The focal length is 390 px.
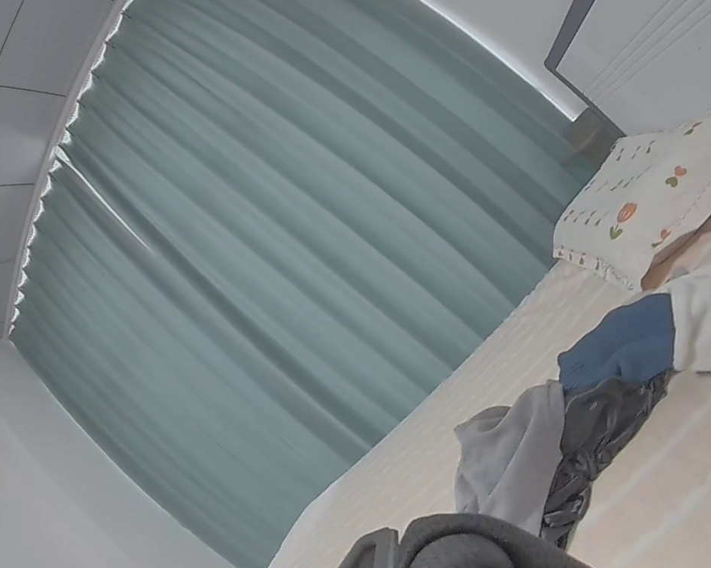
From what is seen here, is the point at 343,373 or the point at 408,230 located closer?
the point at 408,230

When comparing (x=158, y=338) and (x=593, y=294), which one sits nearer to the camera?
(x=593, y=294)

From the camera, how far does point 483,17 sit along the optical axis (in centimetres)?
117.2

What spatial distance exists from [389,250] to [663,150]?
3.709 feet

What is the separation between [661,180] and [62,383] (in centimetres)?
346.3

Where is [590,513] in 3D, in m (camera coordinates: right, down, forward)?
(0.251, 0.245, 0.332)

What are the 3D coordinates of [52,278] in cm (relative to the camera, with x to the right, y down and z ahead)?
(-204.8, -8.5, 231.8)

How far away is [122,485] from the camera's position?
238.7 centimetres

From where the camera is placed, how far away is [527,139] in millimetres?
1434

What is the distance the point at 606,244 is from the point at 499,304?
3.032ft

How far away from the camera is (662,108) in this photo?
0.73 metres

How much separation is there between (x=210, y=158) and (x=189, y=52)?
0.57 m

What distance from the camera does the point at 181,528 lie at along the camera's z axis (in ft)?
7.85

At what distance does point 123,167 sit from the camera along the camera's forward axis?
197.3 cm

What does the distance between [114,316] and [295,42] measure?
1803 mm

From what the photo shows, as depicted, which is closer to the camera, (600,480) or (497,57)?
(600,480)

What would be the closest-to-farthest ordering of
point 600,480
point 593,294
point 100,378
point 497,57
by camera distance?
point 600,480, point 593,294, point 497,57, point 100,378

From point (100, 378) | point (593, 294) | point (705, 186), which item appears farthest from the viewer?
point (100, 378)

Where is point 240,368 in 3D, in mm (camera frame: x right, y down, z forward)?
(-600, 427, 1975)

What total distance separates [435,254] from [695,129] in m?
1.11

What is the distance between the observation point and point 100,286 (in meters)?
2.18

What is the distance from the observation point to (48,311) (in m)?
2.40

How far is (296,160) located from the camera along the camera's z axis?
169.6 cm
